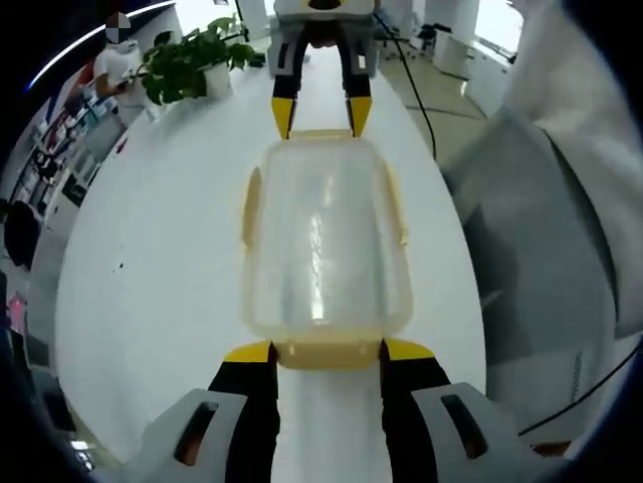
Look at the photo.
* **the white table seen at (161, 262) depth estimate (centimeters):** 26.7
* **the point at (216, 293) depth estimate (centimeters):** 24.3
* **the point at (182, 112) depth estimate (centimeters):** 50.1
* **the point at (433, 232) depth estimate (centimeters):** 26.2
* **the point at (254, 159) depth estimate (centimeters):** 33.9
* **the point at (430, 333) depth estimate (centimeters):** 20.9
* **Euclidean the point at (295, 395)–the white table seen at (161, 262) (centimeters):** 28.1
